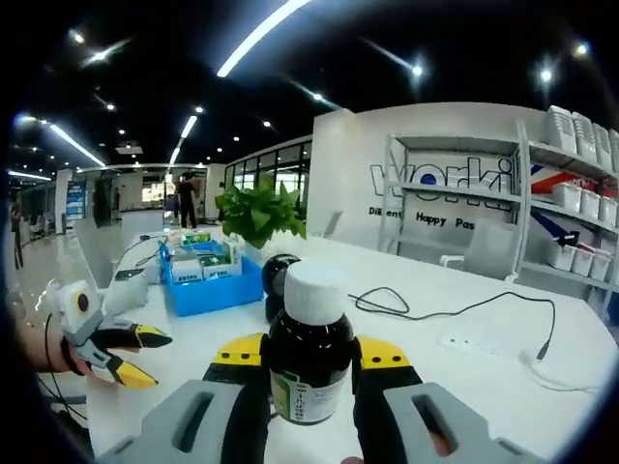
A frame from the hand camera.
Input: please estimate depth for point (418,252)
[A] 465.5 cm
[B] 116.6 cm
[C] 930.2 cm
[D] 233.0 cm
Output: D
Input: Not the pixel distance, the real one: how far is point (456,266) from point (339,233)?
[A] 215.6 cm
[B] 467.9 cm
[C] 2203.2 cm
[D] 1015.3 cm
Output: A
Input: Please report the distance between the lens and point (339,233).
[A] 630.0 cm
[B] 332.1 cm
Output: B
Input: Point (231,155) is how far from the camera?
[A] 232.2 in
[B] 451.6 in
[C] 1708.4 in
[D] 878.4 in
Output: A
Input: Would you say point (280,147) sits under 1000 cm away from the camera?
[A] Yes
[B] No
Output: A
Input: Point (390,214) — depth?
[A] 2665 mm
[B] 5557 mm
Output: A
